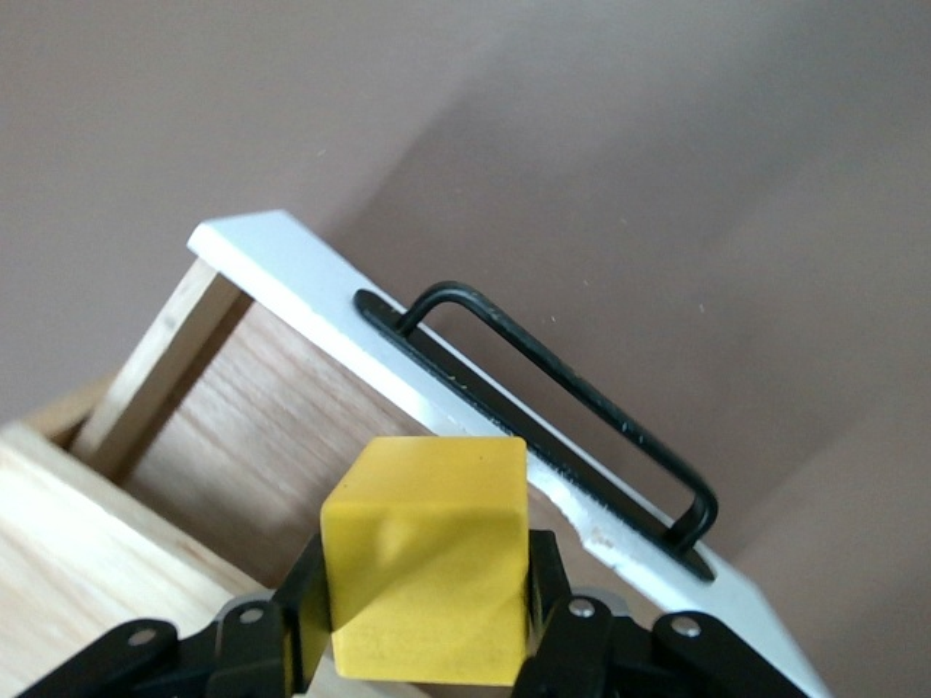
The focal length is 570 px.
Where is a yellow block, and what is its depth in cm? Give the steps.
Pixel: (425, 516)
Edge pixels: (326, 561), (527, 561)
Span in pixels = 527 - 326 = 201 px
Real span: about 5.0 cm
Distance = focal length * real span / span in pixels = 570 * 5.0 / 201 = 14.2 cm
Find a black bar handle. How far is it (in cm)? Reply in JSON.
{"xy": [693, 524], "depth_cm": 24.8}
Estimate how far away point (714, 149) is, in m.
0.34
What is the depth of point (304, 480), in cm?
28.4
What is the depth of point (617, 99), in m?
0.34
